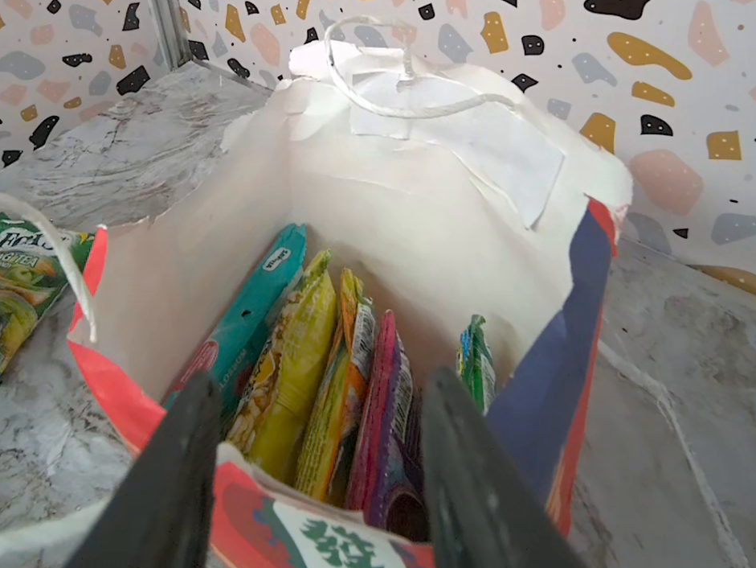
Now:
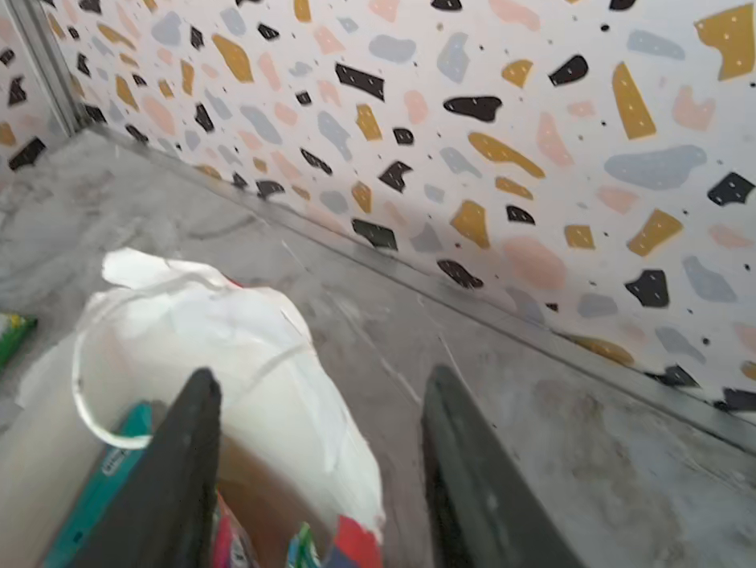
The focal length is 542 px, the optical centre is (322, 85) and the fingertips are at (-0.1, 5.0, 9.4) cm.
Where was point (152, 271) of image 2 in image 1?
[342, 57]
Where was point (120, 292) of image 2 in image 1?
[304, 80]
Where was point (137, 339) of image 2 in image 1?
[307, 141]
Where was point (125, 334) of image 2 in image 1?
[297, 134]
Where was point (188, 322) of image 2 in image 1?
[364, 121]
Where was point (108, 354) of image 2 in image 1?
[279, 147]
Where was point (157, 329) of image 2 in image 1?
[331, 129]
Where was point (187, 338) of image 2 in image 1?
[359, 142]
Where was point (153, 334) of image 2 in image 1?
[325, 136]
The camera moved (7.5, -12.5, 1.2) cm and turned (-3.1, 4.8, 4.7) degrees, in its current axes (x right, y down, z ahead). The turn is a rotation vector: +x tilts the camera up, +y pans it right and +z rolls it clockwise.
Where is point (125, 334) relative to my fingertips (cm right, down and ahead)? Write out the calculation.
In image 1: (297, 134)
Lens distortion: small
Without the rotation = (297, 134) rotated by (3.1, -4.8, -4.7) degrees = (254, 109)
Shift in y = 109 - 334 = -225 px
Pixels from centre = 109 - 85 = 24 px
Depth = (focal length · move down - pixels from centre · move ahead) / shift = (542 · (-12.5) - 24 · 1.2) / (-225) = (-6775 - 28.8) / (-225) = -6803.8 / (-225) = 30.2 cm
Right of the camera ≈ -11.0 cm
Down from the camera ≈ 13.0 cm
Offset = (right, down, depth) - fingertips = (-11.0, 13.0, 30.2) - (-0.1, 5.0, 9.4) = (-10.9, 8.0, 20.8) cm
Between the fingers? no
